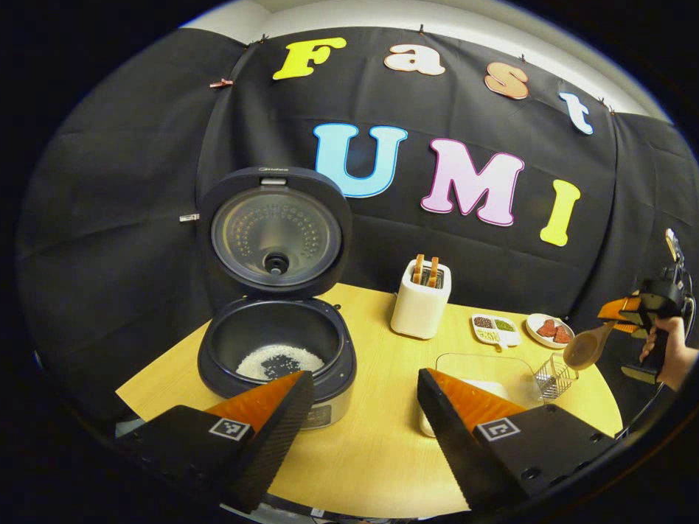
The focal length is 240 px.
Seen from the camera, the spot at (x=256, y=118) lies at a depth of 0.712 meters.
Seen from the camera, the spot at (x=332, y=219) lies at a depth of 0.329 meters.
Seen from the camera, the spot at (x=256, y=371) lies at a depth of 0.356 meters.
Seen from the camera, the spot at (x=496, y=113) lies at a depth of 0.554 meters.
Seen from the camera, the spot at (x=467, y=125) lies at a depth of 0.604 meters.
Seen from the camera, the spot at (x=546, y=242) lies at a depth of 0.658 meters.
